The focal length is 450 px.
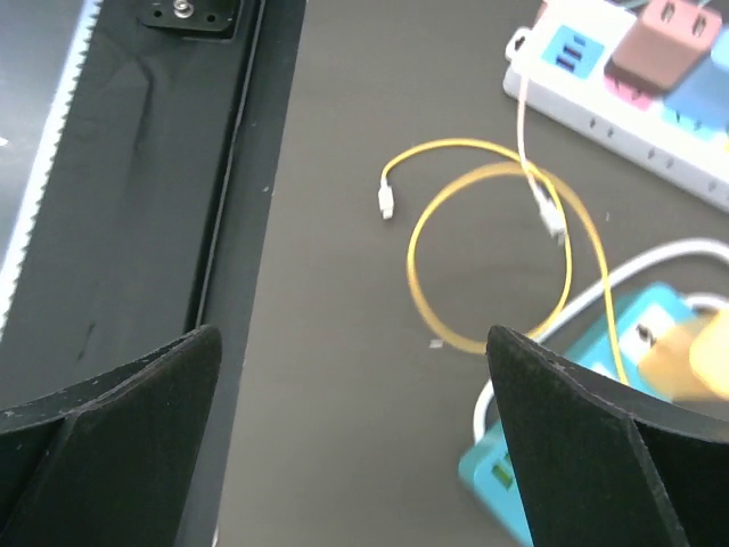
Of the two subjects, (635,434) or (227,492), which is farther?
(227,492)

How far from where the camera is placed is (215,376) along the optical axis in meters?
0.142

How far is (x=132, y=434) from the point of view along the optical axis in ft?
0.298

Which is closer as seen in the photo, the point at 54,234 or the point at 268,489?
the point at 268,489

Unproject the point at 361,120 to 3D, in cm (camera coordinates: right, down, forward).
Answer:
(-0.2, -11.1, 31.5)

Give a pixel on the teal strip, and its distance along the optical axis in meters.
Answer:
(494, 480), 0.225 meters

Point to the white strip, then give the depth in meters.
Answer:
(597,100), 0.282 meters

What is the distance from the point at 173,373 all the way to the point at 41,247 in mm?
249

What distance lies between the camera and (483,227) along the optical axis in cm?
29.5

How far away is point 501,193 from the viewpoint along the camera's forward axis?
30.0cm

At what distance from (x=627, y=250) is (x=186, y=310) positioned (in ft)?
0.946

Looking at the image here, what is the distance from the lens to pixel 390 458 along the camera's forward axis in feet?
0.867

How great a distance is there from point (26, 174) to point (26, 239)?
1.90 inches

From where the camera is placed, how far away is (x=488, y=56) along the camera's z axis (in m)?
0.324

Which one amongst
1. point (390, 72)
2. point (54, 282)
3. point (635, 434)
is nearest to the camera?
point (635, 434)

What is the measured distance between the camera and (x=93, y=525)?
7.8 centimetres

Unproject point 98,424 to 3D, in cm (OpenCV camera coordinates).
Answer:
(-4.7, 2.6, 7.8)

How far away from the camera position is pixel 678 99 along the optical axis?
0.884ft

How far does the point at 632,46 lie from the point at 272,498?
0.339m
